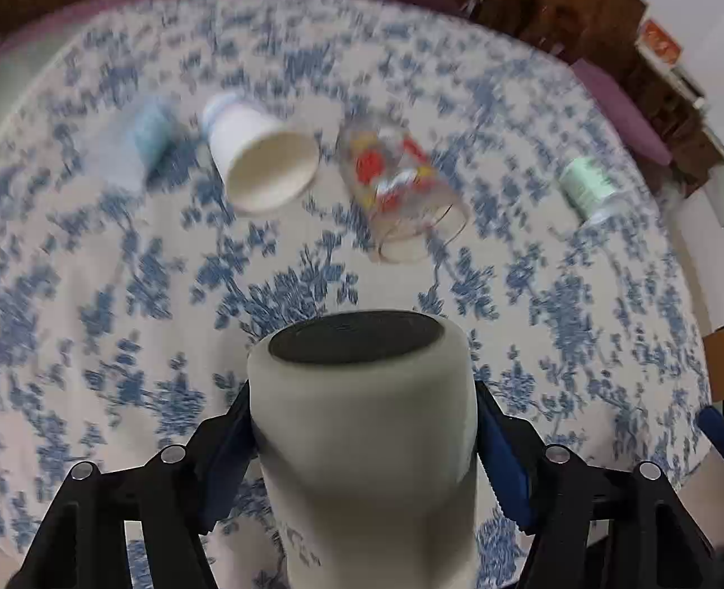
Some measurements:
Camera-wise, the spot at (413, 444) or the spot at (316, 2), which is closer?
Answer:
spot at (413, 444)
Along the camera's optical axis, how much farther is the spot at (308, 288) than the tall cream cup at (368, 477)? In cm, please.
Answer:
14.9
The spot at (256, 93) or the spot at (266, 517): which one is farther away from the camera?
Answer:
spot at (256, 93)
So how far away from us is the spot at (340, 305) in this picture? In cm, please.
Answer:
22.6
Find the real distance, not the image one, between the spot at (308, 288) and the tall cream cup at (368, 477). In cm, please.
Answer:
16.1
What distance is there between the spot at (413, 444) and the spot at (266, 517)? In cm, please.
Answer:
14.4
Check whether the distance from the camera to the spot at (309, 405) exceeds 4 centimetres.
Answer:
Yes
